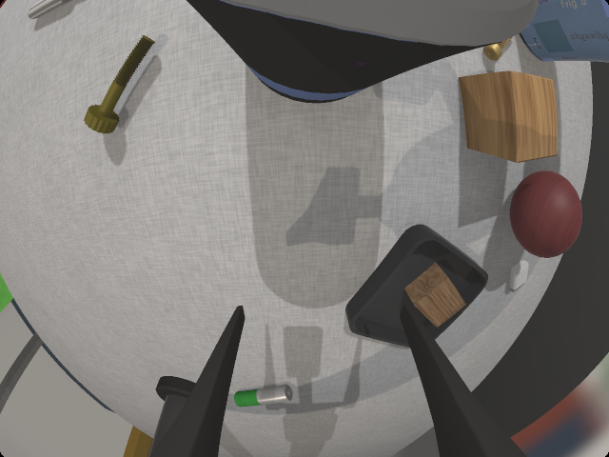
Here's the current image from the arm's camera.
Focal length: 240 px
The gripper must shift which way to line up with the plug @ [519, 275], left or right?
Answer: Right.
Compute the x-y correction (end-effector frame, no approach) needed to point the gripper at the bolt @ [495, 49].
Answer: Right 11.4 cm and up 14.8 cm.
Along the gripper's pointing direction, would the bolt @ [103, 114] lie beyond a 8 cm advance? True or false?
Answer: False.
What advance is still needed to bring the fingertips level with the tray @ [395, 293]?
Answer: Roughly 5.8 cm.
Could you work out how far sideways the hand has to go to line up with the tray @ [395, 293]?
Answer: Right 6.2 cm.
is the gripper right of the ball @ [545, 214]
True or false?
Answer: False.
How do I reposition the tool tip sideways and up or down so it's aimed at the battery @ [264, 396]?
Answer: Left 5.5 cm and down 18.7 cm.
Gripper-frame vertical error to the cube @ [510, 115]?
Answer: Up 9.7 cm.
